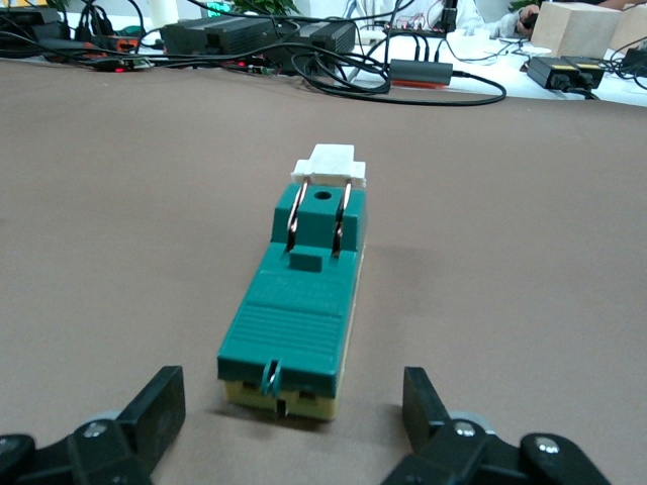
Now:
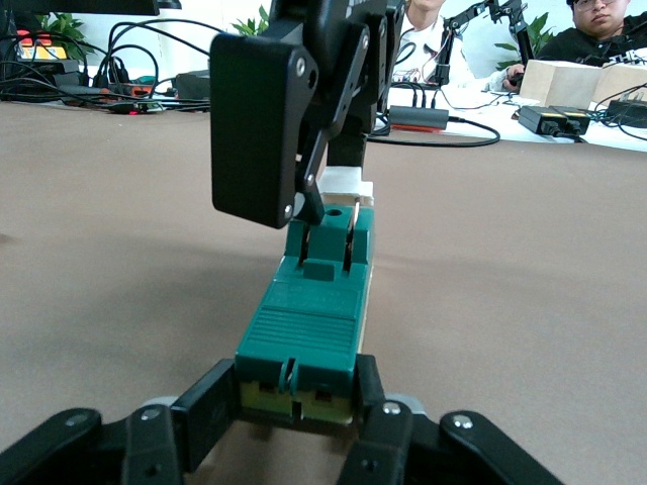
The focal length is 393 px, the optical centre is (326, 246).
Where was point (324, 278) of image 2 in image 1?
[311, 269]
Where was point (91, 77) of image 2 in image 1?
[73, 28]
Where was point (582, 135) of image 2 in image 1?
[594, 90]
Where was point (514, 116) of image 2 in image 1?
[523, 68]
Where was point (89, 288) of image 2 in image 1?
[73, 273]
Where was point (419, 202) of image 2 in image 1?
[416, 171]
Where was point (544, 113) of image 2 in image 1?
[555, 65]
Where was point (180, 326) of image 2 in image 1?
[165, 315]
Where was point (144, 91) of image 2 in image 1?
[129, 44]
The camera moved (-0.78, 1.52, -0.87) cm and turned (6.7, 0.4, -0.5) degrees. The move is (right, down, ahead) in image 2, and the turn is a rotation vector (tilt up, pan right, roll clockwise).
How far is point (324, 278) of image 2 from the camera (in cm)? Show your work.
Match in image 1: (311, 269)
Lens distortion: small
Without the rotation = (311, 269) rotated by (-6.7, -0.4, 0.5) degrees = (308, 316)
Parallax in y = 316 - 278 = 38 px
Pixels from centre = 316 - 246 = 70 px
Depth = (focal length · move down - pixels from centre · move ahead) / parallax = (393 · 1.52 - 70 · (-0.87)) / 38 = (597.36 - (-60.9)) / 38 = 658.26 / 38 = 17.3 cm
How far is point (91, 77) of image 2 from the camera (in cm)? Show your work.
Match in image 1: (73, 28)
Lens distortion: small
Without the rotation = (73, 28) rotated by (-6.7, -0.4, 0.5) degrees = (85, 82)
Parallax in x = 85 - 91 = -6 px, too small to triangulate
Depth ≈ 86.5 cm
